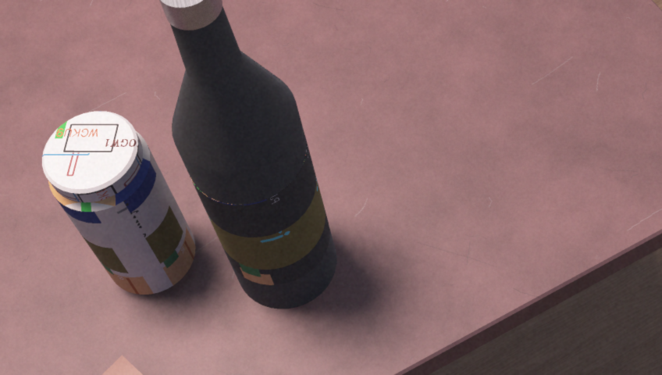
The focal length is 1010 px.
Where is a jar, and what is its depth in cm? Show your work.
Position in the image: (119, 201)
Edges: (79, 231), (162, 173)
Apparent span = √((162 − 79)² + (231 − 173)²) = 101 px
True span ≈ 6.8 cm
Depth = focal length × true span ÷ apparent span = 1010 × 6.8 ÷ 101 = 68.0 cm
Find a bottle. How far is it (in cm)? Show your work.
Position in the image: (249, 161)
Edges: (185, 165), (304, 132)
Apparent span = √((304 − 185)² + (165 − 132)²) = 123 px
True span ≈ 7.3 cm
Depth = focal length × true span ÷ apparent span = 1010 × 7.3 ÷ 123 = 59.9 cm
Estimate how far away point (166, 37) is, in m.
0.892
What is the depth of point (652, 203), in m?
0.745
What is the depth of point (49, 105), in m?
0.869
